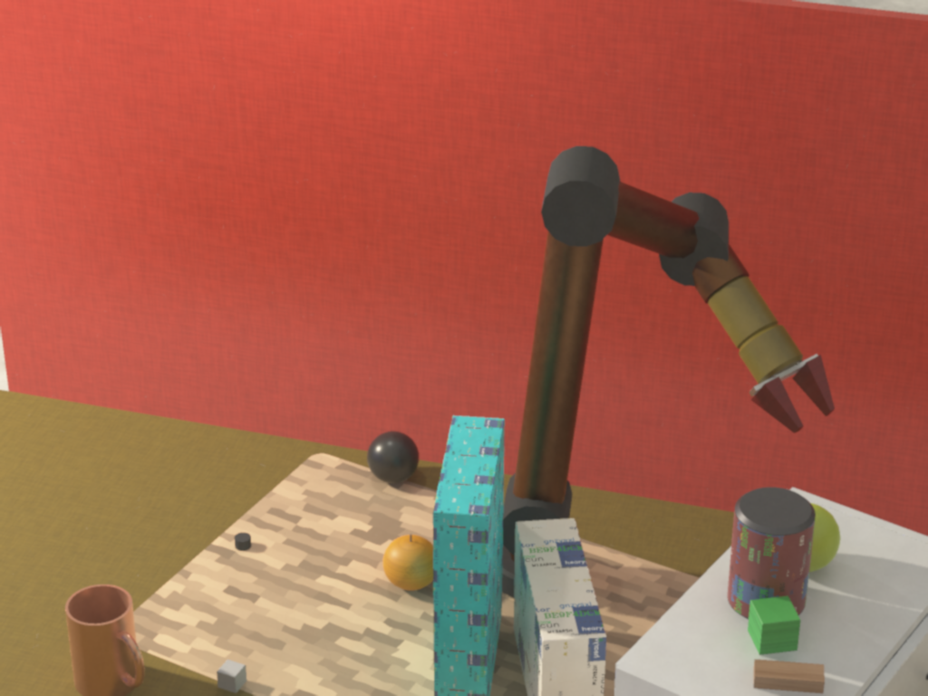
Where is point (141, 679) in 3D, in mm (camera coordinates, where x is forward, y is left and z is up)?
(2249, 350, -360)

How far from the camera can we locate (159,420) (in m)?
2.77

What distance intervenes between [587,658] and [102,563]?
0.67m

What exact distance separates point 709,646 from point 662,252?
567 millimetres

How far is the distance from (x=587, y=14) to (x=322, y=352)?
2.148 feet

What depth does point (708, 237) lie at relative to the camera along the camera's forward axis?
2334 mm

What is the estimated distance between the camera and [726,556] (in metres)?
2.03

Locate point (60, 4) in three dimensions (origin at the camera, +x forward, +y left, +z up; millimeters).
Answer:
(2736, 534, 455)

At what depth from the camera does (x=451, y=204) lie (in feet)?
8.92

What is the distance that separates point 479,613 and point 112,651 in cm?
40.8

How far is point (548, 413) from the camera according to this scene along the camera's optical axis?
232.1 centimetres

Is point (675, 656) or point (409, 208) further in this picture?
point (409, 208)

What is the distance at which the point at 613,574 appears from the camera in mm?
2484

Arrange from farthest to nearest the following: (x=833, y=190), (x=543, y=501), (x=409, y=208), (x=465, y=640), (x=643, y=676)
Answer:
1. (x=409, y=208)
2. (x=833, y=190)
3. (x=543, y=501)
4. (x=465, y=640)
5. (x=643, y=676)

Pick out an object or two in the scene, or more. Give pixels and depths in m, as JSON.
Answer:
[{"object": "box", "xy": [556, 612], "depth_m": 2.177}]

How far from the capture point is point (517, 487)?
2.40 metres

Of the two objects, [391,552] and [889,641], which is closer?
[889,641]

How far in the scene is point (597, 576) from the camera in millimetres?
2479
